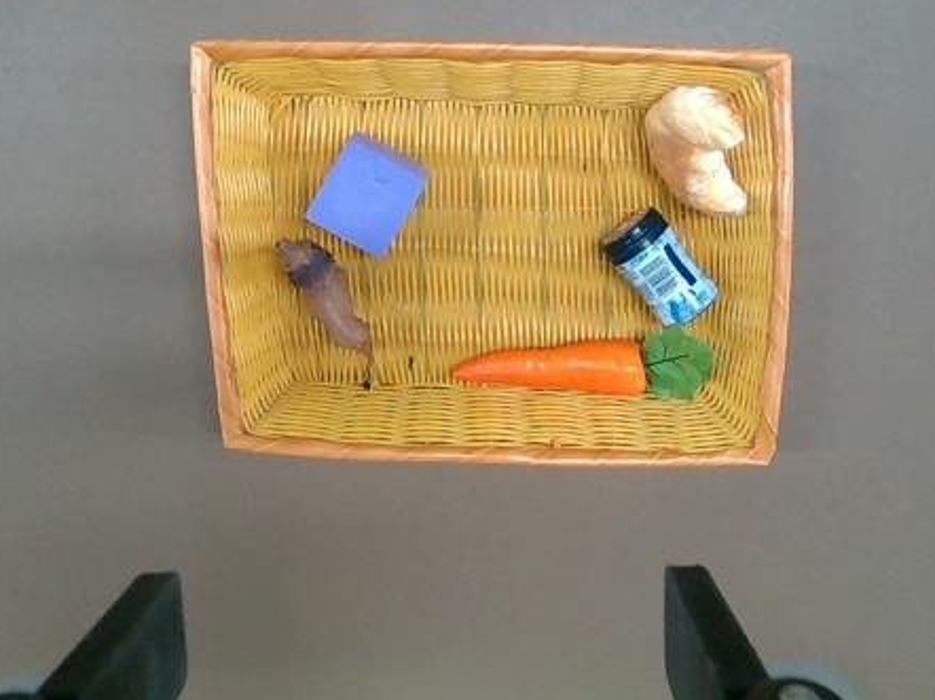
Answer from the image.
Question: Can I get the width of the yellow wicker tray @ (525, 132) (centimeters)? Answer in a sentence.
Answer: The yellow wicker tray @ (525, 132) is approximately 39.5 centimeters in width.

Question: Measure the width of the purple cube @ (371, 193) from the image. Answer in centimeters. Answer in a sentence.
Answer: The purple cube @ (371, 193) is approximately 5.8 centimeters in width.

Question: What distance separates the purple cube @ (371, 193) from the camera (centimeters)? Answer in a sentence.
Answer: From the viewpoint of this photo, the purple cube @ (371, 193) is 54.6 centimeters away.

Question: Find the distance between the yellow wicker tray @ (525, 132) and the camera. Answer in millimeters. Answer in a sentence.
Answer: The yellow wicker tray @ (525, 132) appears at a camera distance of 597 millimeters.

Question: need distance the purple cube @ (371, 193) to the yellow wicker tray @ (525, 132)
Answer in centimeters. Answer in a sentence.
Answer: From the purple cube @ (371, 193) to the yellow wicker tray @ (525, 132) it is 12.8 centimeters.

